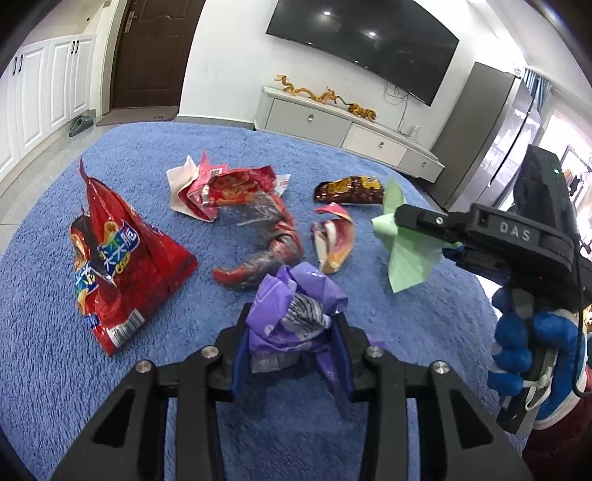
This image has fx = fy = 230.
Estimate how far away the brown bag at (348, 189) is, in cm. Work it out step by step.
Physical size ≈ 3.2 cm
Endpoints: (348, 176), (348, 204)
Apparent size = 204 - 176 = 28 px
Distance from the camera = focal length × physical size / apparent size = 230 × 3.2 / 28 = 26.3 cm
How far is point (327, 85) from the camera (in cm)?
139.1
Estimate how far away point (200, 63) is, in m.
1.107
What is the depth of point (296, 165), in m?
0.299
